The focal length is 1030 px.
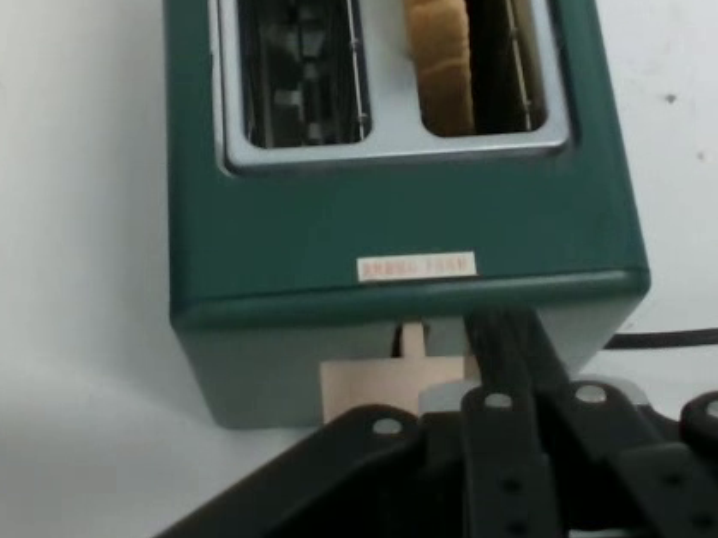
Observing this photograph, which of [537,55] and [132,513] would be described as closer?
[537,55]

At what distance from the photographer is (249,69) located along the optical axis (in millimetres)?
291

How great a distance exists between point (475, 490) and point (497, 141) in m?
0.167

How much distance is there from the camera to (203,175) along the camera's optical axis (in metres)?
0.271

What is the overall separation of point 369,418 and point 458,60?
0.162 metres

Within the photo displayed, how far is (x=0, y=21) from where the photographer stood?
465 millimetres

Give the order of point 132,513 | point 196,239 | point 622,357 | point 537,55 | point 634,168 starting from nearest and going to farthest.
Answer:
point 196,239 → point 537,55 → point 132,513 → point 622,357 → point 634,168

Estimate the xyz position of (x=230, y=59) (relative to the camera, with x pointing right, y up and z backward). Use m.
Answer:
(-0.035, 0.057, -0.281)

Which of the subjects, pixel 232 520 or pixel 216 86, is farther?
pixel 216 86

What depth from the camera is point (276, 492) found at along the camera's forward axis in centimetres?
12.9

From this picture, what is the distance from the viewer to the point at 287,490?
0.129 m

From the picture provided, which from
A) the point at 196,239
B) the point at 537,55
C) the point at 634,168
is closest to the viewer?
the point at 196,239

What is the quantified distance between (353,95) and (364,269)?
0.214ft

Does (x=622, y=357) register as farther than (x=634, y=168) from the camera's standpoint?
No

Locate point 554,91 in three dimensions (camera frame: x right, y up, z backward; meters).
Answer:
(0.053, 0.048, -0.282)

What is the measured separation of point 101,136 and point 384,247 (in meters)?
0.224

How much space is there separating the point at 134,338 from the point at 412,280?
0.617 ft

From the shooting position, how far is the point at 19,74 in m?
0.456

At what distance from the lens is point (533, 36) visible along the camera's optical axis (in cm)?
28.9

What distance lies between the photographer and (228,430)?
1.332ft

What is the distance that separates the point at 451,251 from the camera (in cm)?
26.5

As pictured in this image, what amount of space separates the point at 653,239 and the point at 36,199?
0.856 feet

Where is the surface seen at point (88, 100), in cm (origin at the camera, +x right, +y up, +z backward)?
(-11.9, 7.4, -45.3)
